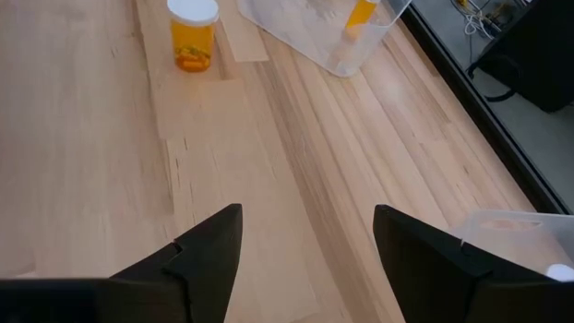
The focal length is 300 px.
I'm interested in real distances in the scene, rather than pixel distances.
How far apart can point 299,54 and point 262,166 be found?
0.171 metres

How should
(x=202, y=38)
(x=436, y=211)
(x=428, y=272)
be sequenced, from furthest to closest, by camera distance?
(x=436, y=211)
(x=202, y=38)
(x=428, y=272)

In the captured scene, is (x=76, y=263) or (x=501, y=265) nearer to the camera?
(x=501, y=265)

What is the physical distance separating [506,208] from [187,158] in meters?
0.351

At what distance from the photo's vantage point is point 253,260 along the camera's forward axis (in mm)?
237

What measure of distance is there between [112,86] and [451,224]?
364mm

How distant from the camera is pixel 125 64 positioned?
0.301 meters

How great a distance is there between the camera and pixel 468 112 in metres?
0.406

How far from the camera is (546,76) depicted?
180.5 cm

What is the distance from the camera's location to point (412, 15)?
18.15 inches

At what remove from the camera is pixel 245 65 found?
343 millimetres

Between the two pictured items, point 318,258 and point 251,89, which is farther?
point 251,89

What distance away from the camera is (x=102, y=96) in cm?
27.6

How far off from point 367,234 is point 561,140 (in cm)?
223.6

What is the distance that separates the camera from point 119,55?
0.304m

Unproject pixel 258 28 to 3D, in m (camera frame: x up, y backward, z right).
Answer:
(0.170, -0.382, -0.036)

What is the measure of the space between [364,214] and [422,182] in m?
0.088

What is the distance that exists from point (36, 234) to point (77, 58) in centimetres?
17.6

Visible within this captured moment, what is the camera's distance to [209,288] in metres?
0.070

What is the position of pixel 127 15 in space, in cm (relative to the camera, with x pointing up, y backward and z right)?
(16.6, -33.6, -18.0)

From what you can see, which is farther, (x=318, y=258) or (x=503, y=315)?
(x=318, y=258)

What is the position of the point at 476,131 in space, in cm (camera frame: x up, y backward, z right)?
(3.9, -39.3, 25.0)

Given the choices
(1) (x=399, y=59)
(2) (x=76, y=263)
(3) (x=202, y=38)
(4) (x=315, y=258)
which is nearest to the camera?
(2) (x=76, y=263)
